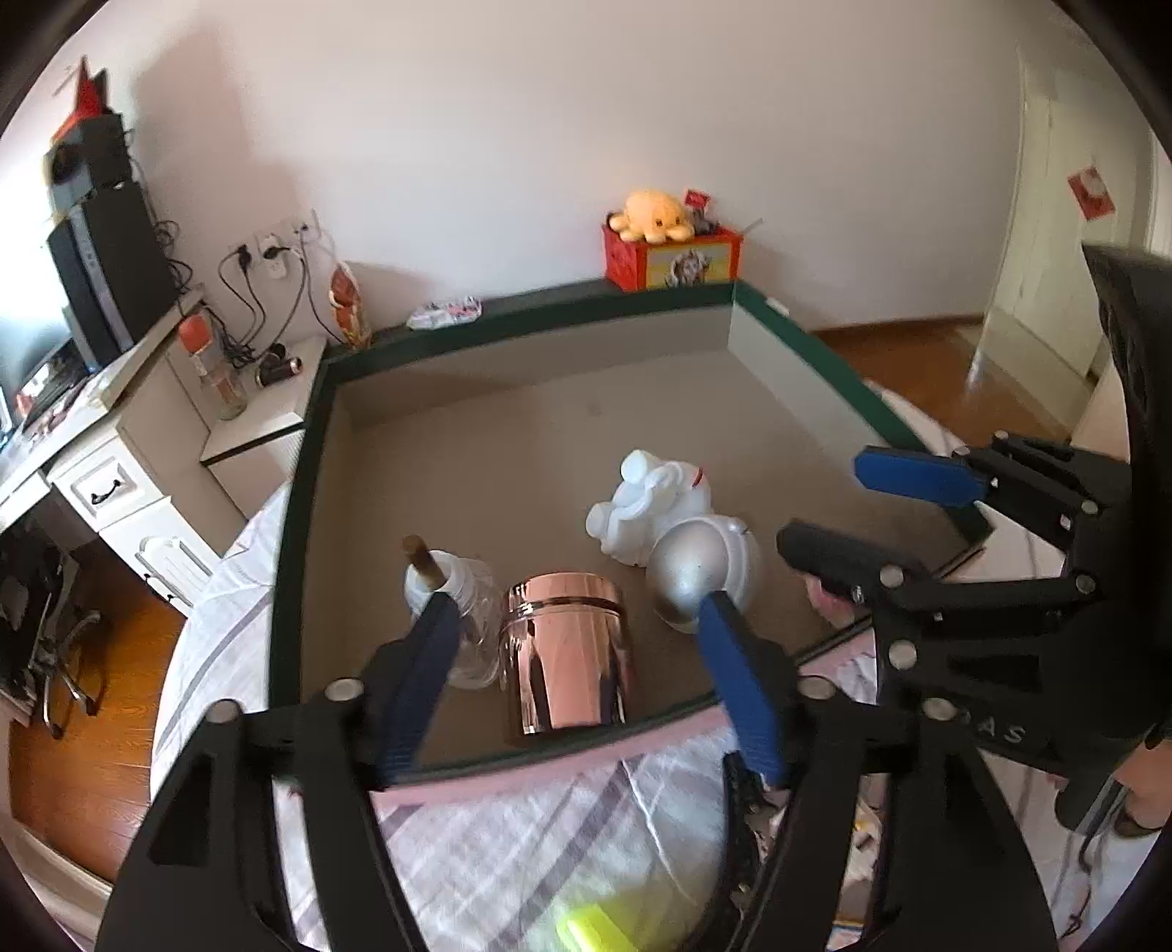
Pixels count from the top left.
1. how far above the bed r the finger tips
I'd estimate 51 mm.
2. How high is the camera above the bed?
It's 171 mm up.
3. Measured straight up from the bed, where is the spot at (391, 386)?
Its height is 26 mm.
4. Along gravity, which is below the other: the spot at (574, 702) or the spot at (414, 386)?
The spot at (414, 386) is lower.
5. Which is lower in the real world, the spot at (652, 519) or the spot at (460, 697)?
It's the spot at (460, 697).
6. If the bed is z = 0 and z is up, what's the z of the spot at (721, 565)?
It's 42 mm up.
